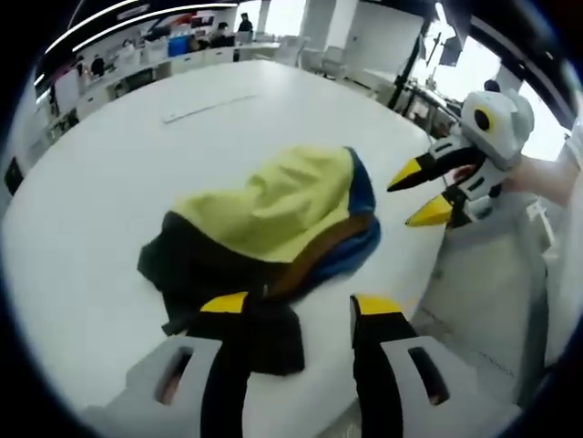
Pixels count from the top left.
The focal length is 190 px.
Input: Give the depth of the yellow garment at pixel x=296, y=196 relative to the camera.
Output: 0.195 metres
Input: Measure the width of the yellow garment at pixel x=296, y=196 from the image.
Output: 0.088 metres
